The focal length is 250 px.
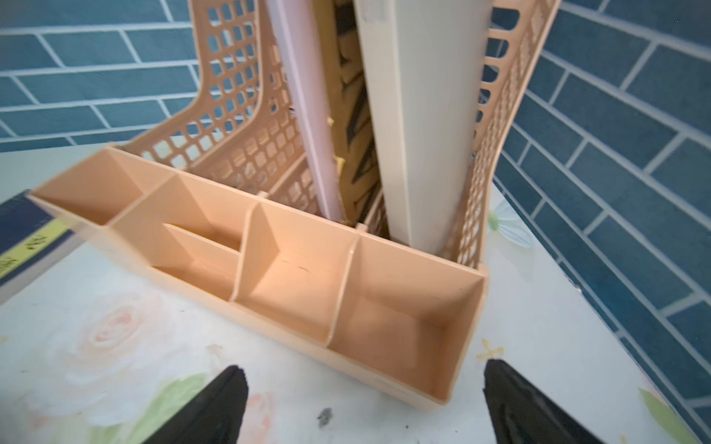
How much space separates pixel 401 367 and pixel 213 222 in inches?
8.44

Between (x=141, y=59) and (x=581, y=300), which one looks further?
(x=141, y=59)

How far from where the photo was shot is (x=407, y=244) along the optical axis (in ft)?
0.574

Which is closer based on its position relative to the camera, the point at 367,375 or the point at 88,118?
the point at 367,375

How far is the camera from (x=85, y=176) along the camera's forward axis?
0.217m

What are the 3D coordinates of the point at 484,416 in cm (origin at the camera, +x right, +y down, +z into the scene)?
(9.7, 13.3, 19.0)

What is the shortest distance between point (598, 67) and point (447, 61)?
236mm

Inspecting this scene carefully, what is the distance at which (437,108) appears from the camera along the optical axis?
151 mm

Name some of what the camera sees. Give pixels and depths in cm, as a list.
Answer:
- cream folder (419, 114): 13.2 cm
- pale pink folder (304, 114): 13.1 cm

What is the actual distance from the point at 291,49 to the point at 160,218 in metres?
0.175

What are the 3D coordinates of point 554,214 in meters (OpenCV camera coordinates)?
(0.265, -0.019, 0.337)

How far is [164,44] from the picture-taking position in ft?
1.145

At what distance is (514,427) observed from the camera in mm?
78

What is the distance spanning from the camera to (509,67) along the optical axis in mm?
286

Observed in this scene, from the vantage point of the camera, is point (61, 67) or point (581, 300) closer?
point (581, 300)

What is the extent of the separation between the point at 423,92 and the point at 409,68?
0.069ft

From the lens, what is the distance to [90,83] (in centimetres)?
35.9

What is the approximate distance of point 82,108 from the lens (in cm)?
37.7
